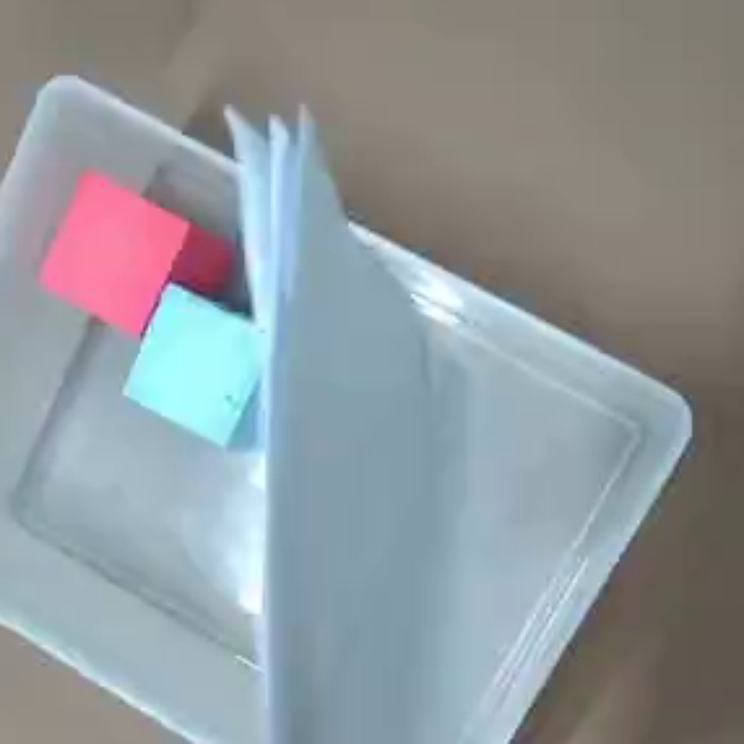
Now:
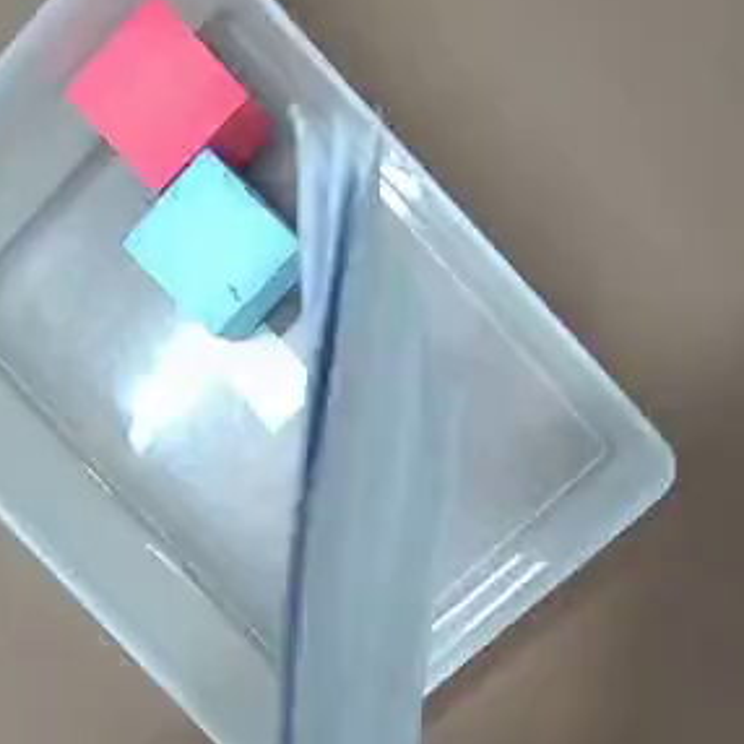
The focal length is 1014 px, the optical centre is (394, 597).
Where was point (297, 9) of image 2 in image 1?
[226, 143]
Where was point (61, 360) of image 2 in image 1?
[114, 521]
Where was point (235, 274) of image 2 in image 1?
[227, 384]
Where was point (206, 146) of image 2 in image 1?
[169, 280]
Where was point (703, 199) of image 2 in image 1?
[651, 164]
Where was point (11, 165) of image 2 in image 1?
[17, 361]
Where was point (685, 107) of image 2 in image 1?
[603, 89]
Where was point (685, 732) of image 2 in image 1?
out of view
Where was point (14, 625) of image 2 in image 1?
out of view
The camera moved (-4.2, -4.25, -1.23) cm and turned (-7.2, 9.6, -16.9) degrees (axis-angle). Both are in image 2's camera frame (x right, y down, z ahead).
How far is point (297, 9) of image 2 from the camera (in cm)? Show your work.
Match in image 1: (226, 143)
Lens distortion: small
Corrected for the turn = (226, 143) rotated by (7.2, -9.6, 16.9) degrees = (206, -97)
Parallax in y = -97 - 9 = -106 px
Pixels from centre = -97 - 597 = -694 px
Depth = (focal length * move down - pixels from centre * move ahead) / parallax = (1014 * (-4.25) - (-694) * (-1.23)) / (-106) = (-4309.5 - 853.62) / (-106) = -5163.12 / (-106) = 48.7 cm
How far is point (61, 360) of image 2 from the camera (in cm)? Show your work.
Match in image 1: (114, 521)
Lens distortion: small
Corrected for the turn = (114, 521) rotated by (7.2, -9.6, 16.9) degrees = (-29, 272)
Parallax in x = -29 - 61 = -90 px
Pixels from centre = -29 - 394 = -423 px
Depth = (focal length * move right - pixels from centre * move ahead) / parallax = (1014 * (-4.2) - (-423) * (-1.23)) / (-90) = (-4258.8 - 520.29) / (-90) = -4779.09 / (-90) = 53.1 cm
